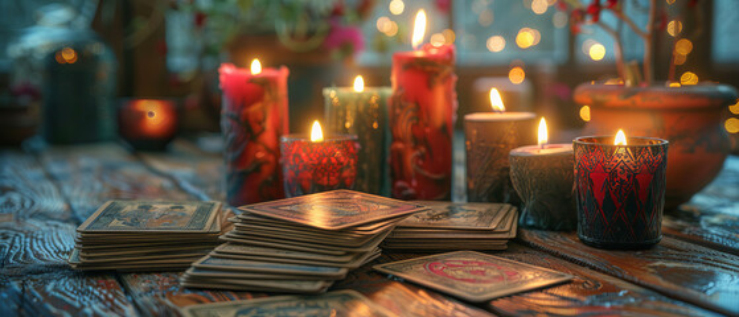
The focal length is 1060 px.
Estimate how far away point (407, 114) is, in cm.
91.9
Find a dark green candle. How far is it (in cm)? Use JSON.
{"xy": [364, 126], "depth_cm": 91.6}
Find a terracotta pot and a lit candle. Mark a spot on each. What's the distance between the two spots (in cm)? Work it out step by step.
Terracotta pot: pixel (669, 124), depth ~ 88.1 cm
Lit candle: pixel (422, 119), depth ~ 91.7 cm
Gap in the image plane ~ 20.3 cm
Depth gap = 91.7 - 88.1 = 3.6 cm
Straight-line distance = sqrt(gap in the image plane**2 + depth gap**2) = sqrt(20.3**2 + 3.6**2) = 20.6 cm
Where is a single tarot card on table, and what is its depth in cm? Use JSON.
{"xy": [472, 275], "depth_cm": 72.5}
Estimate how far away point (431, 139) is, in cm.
91.9
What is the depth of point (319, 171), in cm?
85.5
